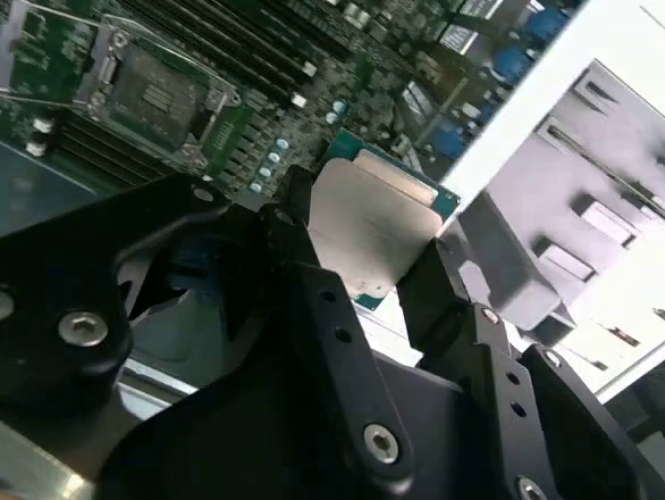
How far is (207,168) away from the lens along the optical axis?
34.8 centimetres

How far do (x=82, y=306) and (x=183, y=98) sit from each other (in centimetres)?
28.9

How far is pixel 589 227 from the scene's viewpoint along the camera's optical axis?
37.5 cm

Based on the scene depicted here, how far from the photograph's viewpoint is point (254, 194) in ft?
1.17

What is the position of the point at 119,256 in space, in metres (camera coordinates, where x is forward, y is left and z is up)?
(0.077, 0.036, -0.001)

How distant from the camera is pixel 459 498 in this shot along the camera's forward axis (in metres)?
0.07

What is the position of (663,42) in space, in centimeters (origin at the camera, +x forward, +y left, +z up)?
(31.1, -23.3, 14.6)

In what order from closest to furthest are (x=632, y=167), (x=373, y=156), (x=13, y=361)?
(x=13, y=361)
(x=373, y=156)
(x=632, y=167)

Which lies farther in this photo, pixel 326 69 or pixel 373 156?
pixel 326 69

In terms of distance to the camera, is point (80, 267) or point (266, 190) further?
point (266, 190)

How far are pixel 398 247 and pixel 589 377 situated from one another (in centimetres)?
43.6

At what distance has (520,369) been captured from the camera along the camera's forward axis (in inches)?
3.81

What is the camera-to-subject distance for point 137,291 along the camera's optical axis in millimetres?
90

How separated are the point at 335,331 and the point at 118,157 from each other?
1.063ft

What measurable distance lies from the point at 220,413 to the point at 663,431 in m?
1.74

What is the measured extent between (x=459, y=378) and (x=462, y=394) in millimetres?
10

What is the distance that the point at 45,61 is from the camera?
311 mm

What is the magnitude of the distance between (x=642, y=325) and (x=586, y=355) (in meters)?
0.06

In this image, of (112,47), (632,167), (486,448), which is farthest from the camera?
(632,167)

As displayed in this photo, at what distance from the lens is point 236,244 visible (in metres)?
0.10

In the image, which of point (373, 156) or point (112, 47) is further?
point (112, 47)

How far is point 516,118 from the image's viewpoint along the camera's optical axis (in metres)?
0.17

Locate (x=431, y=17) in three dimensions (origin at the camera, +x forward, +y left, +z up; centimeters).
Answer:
(29.2, -6.5, 15.2)
